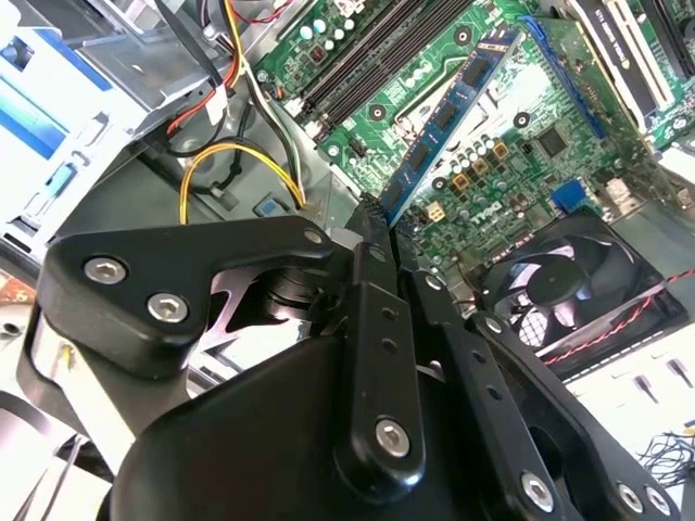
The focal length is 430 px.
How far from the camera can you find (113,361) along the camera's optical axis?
72 mm

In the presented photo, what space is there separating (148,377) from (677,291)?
25.9 cm

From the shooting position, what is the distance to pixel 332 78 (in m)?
0.295

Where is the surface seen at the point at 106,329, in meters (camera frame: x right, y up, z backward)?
(-0.038, -0.012, -0.069)

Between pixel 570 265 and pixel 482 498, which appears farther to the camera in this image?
pixel 570 265

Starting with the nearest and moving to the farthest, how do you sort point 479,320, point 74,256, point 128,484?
point 128,484 < point 74,256 < point 479,320

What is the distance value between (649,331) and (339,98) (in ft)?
0.777

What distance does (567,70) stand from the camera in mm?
276

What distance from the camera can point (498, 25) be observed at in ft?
0.917

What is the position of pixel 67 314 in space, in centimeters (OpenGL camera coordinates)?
(-4.6, -0.9, -7.1)

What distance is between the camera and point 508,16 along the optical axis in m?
0.277

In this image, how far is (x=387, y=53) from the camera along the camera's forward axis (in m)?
0.287

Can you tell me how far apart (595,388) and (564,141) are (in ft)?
0.597

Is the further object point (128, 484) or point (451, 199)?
point (451, 199)

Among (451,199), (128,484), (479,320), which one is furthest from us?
(451,199)

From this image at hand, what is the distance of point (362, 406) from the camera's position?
0.218 ft

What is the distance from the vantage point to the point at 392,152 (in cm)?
32.7

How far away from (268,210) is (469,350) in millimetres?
294

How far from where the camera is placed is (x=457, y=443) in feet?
0.248

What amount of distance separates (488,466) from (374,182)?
0.950 feet

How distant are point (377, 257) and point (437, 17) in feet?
0.739

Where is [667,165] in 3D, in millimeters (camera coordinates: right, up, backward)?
(231, 67, -306)
